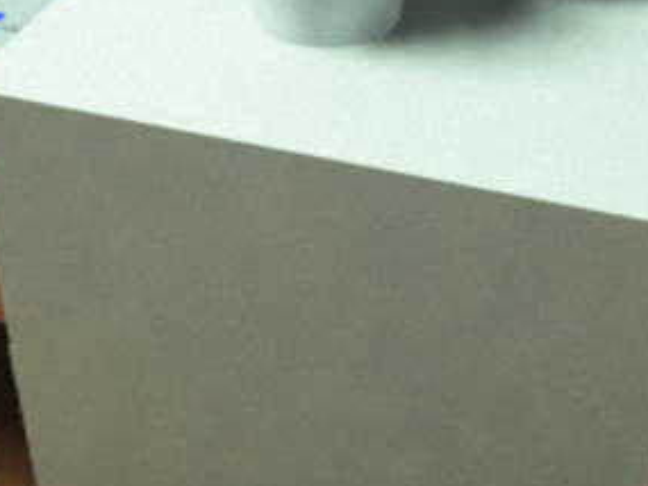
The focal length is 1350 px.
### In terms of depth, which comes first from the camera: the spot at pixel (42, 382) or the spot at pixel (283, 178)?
the spot at pixel (283, 178)

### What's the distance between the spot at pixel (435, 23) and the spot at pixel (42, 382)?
0.220 meters

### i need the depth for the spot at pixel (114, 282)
0.513 meters

